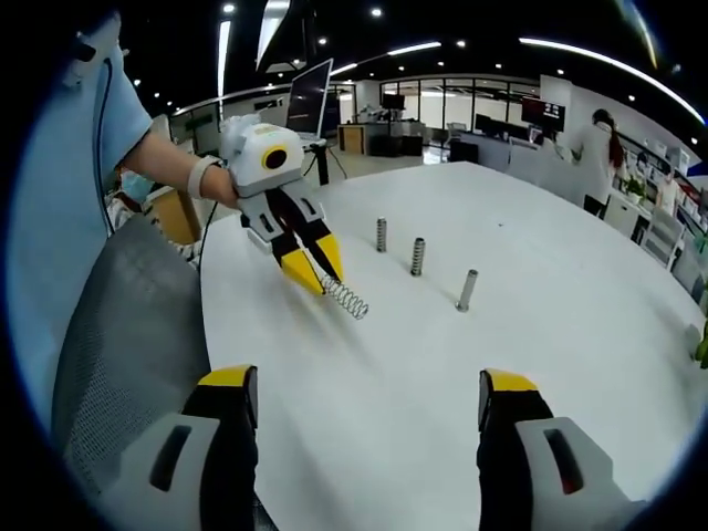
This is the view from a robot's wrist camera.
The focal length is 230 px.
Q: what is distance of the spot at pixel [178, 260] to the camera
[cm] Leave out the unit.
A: 32.3
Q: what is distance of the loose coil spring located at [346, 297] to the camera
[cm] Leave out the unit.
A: 20.3
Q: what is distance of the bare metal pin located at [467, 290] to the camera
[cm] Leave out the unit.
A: 25.6
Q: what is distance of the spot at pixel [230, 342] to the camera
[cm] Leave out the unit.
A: 24.3
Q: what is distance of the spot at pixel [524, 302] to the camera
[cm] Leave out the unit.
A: 27.7
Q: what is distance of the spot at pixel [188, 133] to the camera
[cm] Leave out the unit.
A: 392.0
